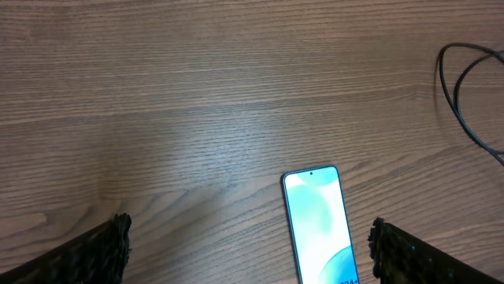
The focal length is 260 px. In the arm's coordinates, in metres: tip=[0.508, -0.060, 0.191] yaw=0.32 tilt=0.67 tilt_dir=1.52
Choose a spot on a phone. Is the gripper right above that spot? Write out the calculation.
Phone: pixel (323, 247)
Where the gripper would land: (201, 200)
Offset right in the picture ≈ 0.145 m
Offset up in the picture ≈ -0.056 m
Picture right, in the arm's axes = (cos(yaw), sin(yaw)) = (cos(0.32), sin(0.32)) = (0.949, 0.315)
Picture up, in the arm's axes = (-sin(yaw), cos(yaw)) = (-0.315, 0.949)
Move = offset right · picture right + offset up · picture up = 0.145 · (0.949, 0.315) + (-0.056) · (-0.315, 0.949) = (0.155, -0.007) m
Target = tip + move = (0.508, -0.060) + (0.155, -0.007) = (0.663, -0.067) m
Length of the move = √(0.155² + (-0.007)²) = 0.155 m
Lined up (within 0.02 m)? 0.155 ≥ 0.02, so no
